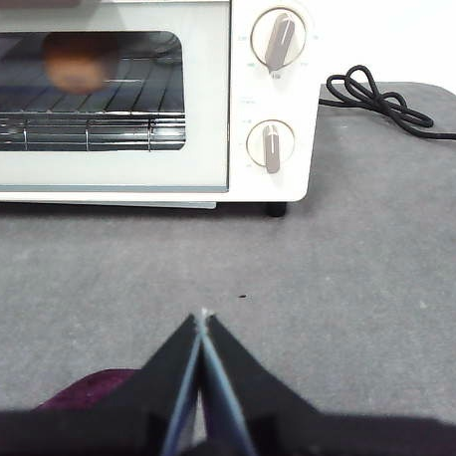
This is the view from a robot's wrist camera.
Prompt: Could the gripper sweep through the whole right half of the photo and hit the orange-brown potato?
Response: no

Prompt: Panning which way, left or right, would carry the orange-brown potato out of view before it ever reaches the centre?
Response: right

